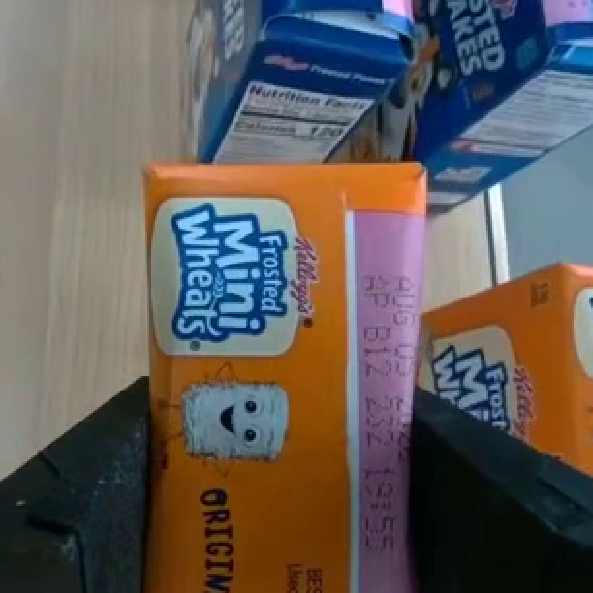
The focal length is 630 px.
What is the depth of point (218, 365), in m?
0.085
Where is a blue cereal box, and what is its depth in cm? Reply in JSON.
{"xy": [299, 33], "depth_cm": 14.8}
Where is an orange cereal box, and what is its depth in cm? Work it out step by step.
Location: (281, 241)
Opposite edges: (151, 408), (408, 409)
Apparent size = sqrt((408 - 151)^2 + (409 - 408)^2) = 257 px
True size ≈ 3.6 cm
Depth = focal length * true size / apparent size = 630 * 3.6 / 257 = 8.8 cm
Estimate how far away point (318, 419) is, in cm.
8.5
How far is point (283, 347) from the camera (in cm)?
8.6
